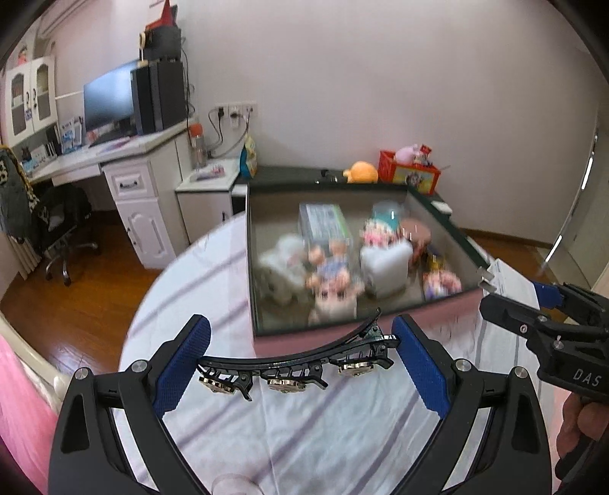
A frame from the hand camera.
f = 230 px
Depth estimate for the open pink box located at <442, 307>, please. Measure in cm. 19.5 cm.
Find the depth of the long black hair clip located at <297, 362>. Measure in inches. 3.8 in.
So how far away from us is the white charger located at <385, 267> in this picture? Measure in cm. 22.7 cm.
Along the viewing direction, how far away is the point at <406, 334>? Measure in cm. 9.4 cm.
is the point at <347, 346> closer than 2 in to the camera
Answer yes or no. No.
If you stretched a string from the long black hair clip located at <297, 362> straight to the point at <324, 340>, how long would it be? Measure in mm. 87 mm.
